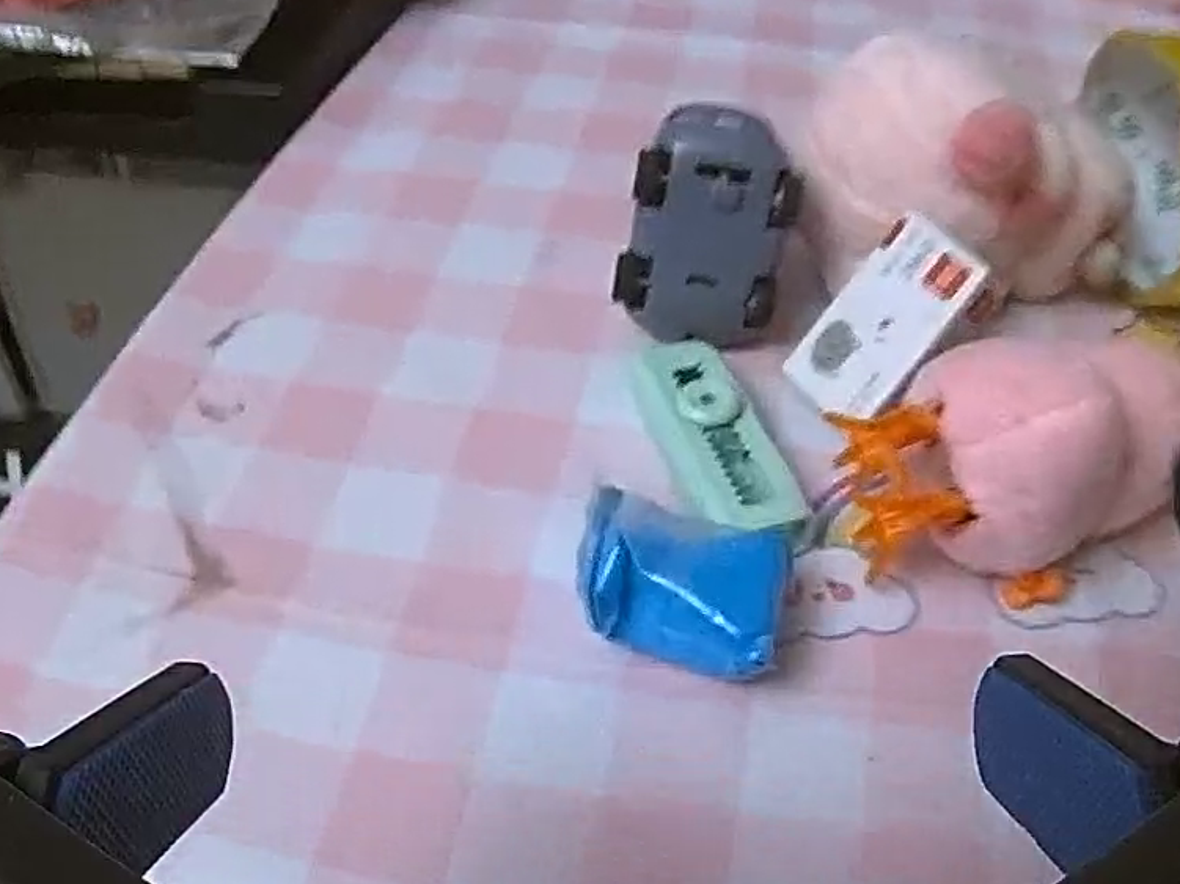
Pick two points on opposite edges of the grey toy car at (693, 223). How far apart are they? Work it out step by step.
True size ≈ 4.0 cm
Edge pixels: (635, 212), (783, 241)
Size in the image = √((783 − 635)² + (241 − 212)²) = 151 px
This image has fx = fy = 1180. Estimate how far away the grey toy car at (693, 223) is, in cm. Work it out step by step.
Distance from the camera = focal length × true size ÷ size in the image = 1180 × 4.0 ÷ 151 = 31.3 cm
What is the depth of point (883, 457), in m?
0.252
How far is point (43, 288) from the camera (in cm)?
109.8
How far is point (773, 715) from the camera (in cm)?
24.5
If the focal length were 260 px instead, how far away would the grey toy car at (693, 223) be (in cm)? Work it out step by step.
Distance from the camera = focal length × true size ÷ size in the image = 260 × 4.0 ÷ 151 = 6.9 cm
